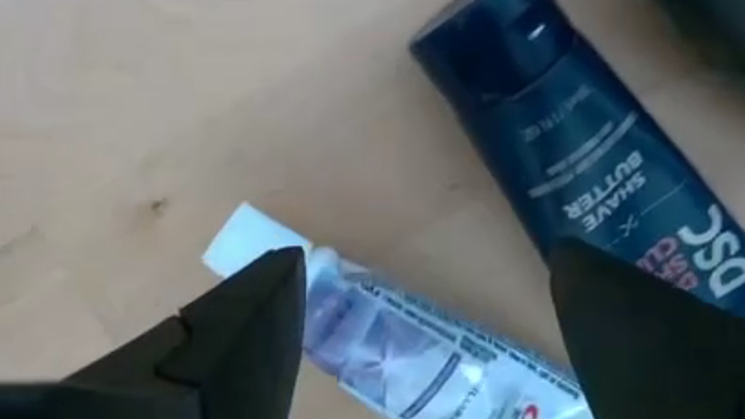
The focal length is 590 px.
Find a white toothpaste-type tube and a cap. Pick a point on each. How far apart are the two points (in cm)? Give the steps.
White toothpaste-type tube: pixel (472, 396), depth ≈ 12.1 cm
Cap: pixel (254, 234), depth ≈ 13.5 cm
Difference in the image plane ≈ 5.7 cm
Depth difference = 13.5 - 12.1 = 1.4 cm
Straight-line distance = √(difference in the image plane² + depth difference²) = √(5.7² + 1.4²) = 5.9 cm
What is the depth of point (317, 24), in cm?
13.1
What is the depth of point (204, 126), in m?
0.133
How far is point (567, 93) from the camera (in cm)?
11.1
